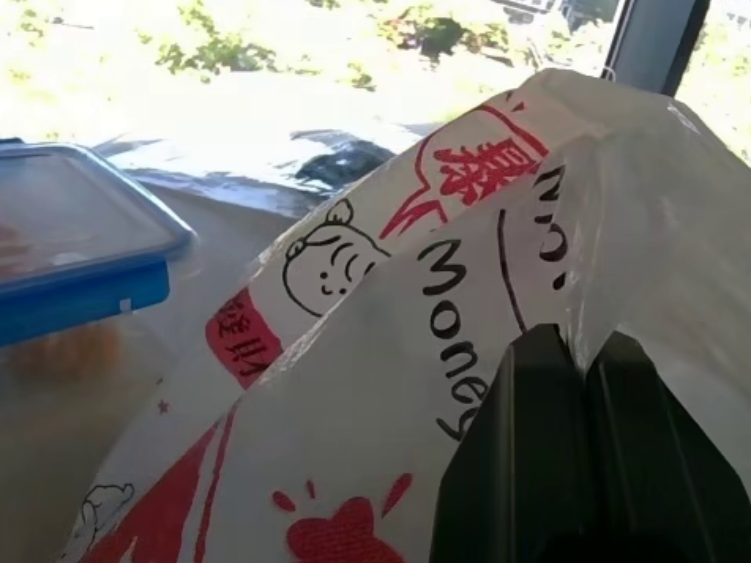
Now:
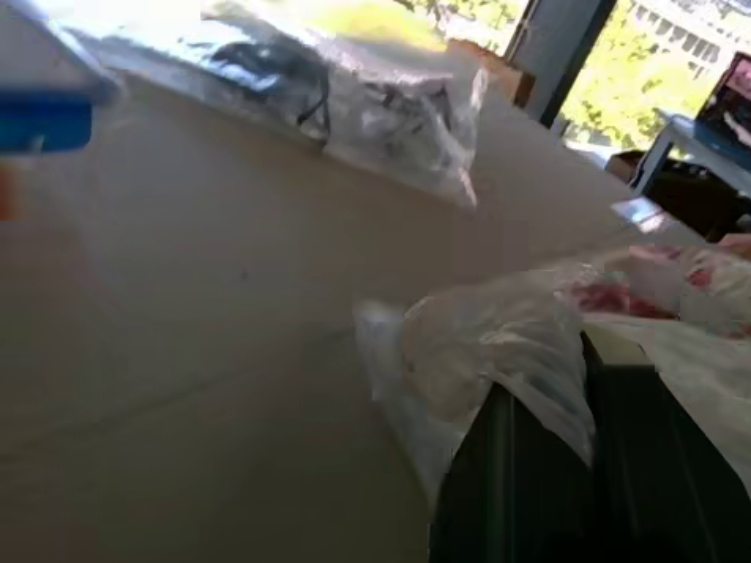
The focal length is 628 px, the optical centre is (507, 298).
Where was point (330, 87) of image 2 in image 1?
hidden
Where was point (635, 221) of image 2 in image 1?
hidden
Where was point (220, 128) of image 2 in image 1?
hidden
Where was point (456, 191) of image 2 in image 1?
hidden
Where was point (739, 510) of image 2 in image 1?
on the gripper
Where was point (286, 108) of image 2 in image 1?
hidden
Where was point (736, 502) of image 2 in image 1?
on the gripper
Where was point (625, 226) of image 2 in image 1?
hidden
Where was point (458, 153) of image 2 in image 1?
hidden
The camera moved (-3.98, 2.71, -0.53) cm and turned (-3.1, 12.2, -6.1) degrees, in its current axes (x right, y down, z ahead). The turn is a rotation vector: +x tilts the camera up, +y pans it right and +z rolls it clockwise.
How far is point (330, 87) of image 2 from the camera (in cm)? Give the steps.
Match in image 1: hidden, so can't triangulate
Depth by eye ~ 46.2 cm
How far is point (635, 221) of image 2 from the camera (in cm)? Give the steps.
Match in image 1: hidden, so can't triangulate
Depth by eye ~ 77.5 cm
